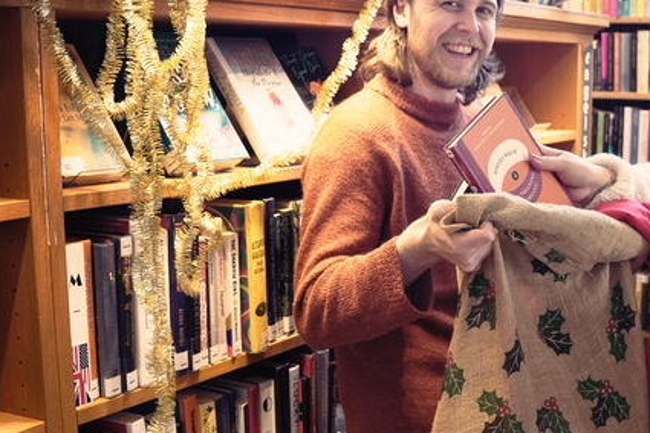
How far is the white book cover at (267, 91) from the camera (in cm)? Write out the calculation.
Edges: (225, 36), (295, 156)
True span ≈ 23.5 cm
Apparent span = sqrt((295 - 225)^2 + (156 - 36)^2) = 139 px
Focal length ≈ 1090 px
Depth = focal length * true span / apparent span = 1090 * 23.5 / 139 = 184.3 cm
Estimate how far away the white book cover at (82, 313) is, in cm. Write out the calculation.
Edges: (76, 240), (87, 405)
True span ≈ 22.3 cm
Apparent span = sqrt((87 - 76)^2 + (405 - 240)^2) = 165 px
Depth = focal length * true span / apparent span = 1090 * 22.3 / 165 = 147.3 cm
